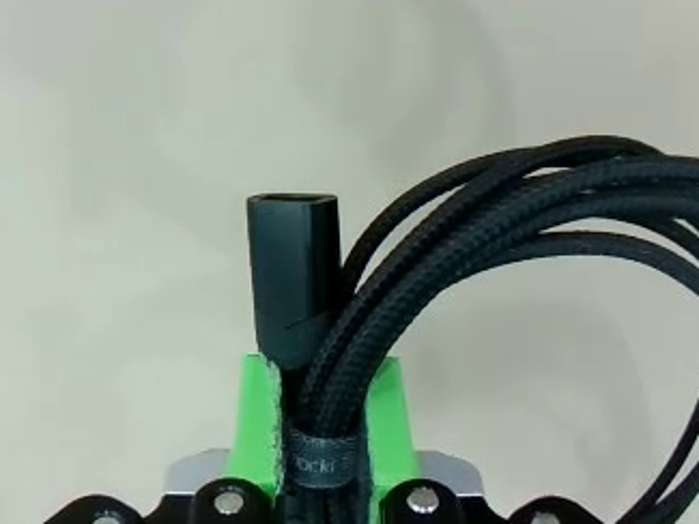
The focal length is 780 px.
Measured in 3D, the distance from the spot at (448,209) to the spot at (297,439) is 4.8 centimeters.
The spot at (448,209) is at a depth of 13.2 centimeters.
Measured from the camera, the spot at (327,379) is 13.6 centimeters away.
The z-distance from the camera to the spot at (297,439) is 13.8 centimeters.
